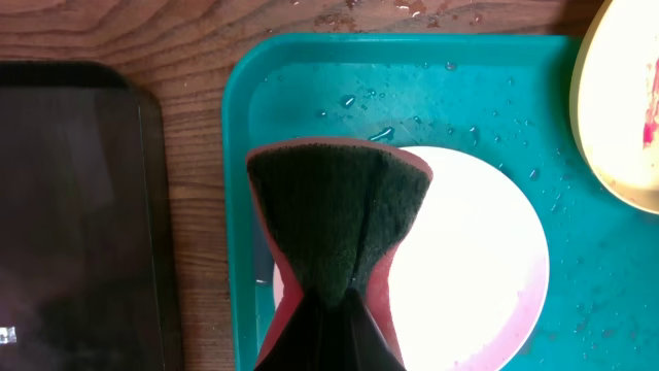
The camera depth at the point at (397, 271) is 24.3 cm.
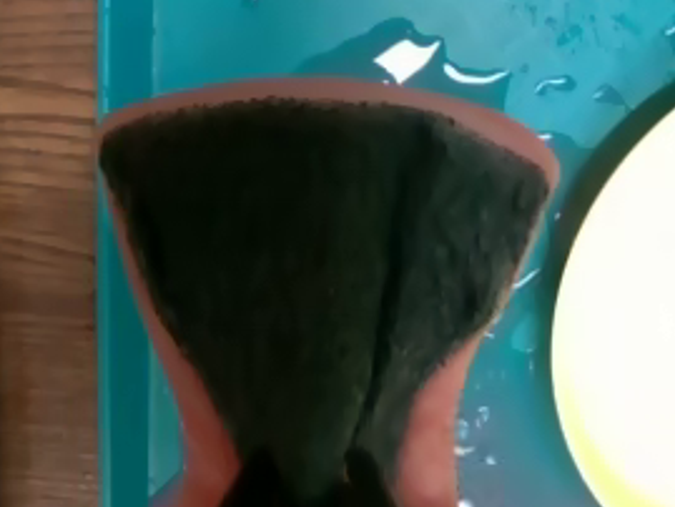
The camera depth at the point at (513, 48) is 25.7 cm.
